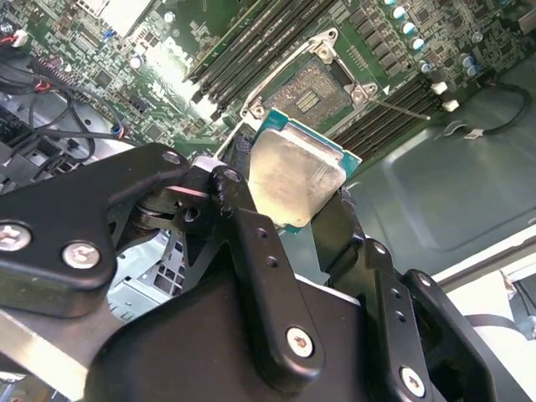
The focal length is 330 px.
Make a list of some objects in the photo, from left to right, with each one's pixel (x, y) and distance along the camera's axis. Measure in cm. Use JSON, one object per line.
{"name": "black cable", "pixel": [23, 135], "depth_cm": 24.6}
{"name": "black cable", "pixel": [31, 141], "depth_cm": 24.9}
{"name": "black cable", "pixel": [48, 132], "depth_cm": 28.1}
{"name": "black cable", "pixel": [49, 165], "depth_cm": 25.0}
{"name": "black cable", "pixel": [90, 142], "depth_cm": 29.7}
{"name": "green motherboard", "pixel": [180, 74], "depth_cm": 27.4}
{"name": "black RAM slot", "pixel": [208, 74], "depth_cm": 26.9}
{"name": "black RAM slot", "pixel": [255, 54], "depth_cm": 26.1}
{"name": "black RAM slot", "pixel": [296, 31], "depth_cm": 25.2}
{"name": "metal CPU socket", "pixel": [312, 95], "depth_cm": 27.9}
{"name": "black RAM slot", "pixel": [375, 131], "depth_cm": 29.7}
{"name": "black cable", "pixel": [518, 286], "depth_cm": 43.9}
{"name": "black cable", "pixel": [527, 99], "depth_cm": 23.4}

